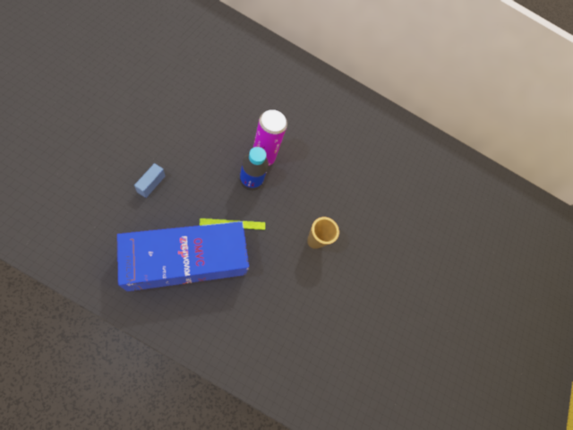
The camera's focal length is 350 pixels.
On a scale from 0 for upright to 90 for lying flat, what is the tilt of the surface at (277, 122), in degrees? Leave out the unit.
90
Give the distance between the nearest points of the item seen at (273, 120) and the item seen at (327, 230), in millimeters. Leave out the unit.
166
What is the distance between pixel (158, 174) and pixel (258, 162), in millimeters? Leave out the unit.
198
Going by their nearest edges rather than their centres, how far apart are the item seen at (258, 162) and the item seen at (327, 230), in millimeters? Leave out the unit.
136
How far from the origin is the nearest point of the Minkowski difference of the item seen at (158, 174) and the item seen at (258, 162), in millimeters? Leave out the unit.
150
